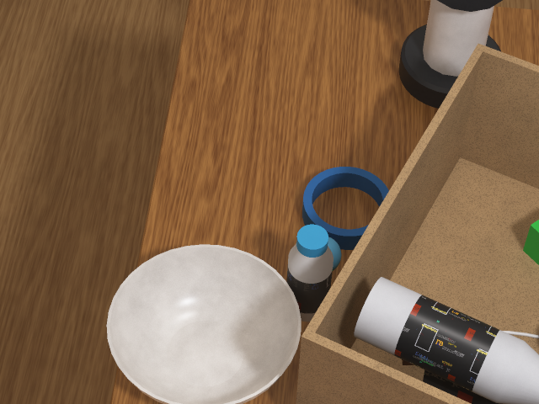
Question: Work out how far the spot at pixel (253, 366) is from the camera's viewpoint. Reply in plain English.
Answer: The depth is 1.27 meters.

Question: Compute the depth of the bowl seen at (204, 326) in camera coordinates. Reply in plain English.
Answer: The camera is 1.30 meters from the bowl seen at (204, 326).

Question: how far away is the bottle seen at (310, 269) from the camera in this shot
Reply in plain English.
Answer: Roughly 1.25 meters from the viewpoint.

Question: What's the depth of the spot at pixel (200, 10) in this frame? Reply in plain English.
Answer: That's 1.59 meters.

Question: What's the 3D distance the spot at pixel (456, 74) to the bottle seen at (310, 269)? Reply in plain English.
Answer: roughly 0.36 meters

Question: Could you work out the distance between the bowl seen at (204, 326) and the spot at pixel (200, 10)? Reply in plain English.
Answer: Around 0.46 meters, point to point.

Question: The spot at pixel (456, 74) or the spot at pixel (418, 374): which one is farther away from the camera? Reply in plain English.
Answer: Probably the spot at pixel (456, 74).

